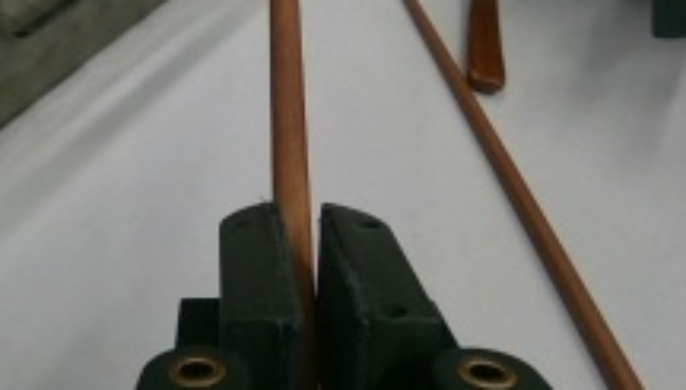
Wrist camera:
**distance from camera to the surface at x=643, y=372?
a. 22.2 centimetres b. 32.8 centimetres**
a. 22.2 centimetres

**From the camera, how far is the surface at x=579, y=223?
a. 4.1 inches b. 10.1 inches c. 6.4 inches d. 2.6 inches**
b. 10.1 inches

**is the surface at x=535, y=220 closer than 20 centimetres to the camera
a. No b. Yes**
a. No

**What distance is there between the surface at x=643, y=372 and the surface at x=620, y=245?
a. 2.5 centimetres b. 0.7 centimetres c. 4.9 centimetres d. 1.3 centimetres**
c. 4.9 centimetres

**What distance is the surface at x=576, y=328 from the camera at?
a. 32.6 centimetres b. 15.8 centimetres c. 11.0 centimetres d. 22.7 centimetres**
d. 22.7 centimetres

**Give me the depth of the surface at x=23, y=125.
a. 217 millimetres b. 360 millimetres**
a. 217 millimetres

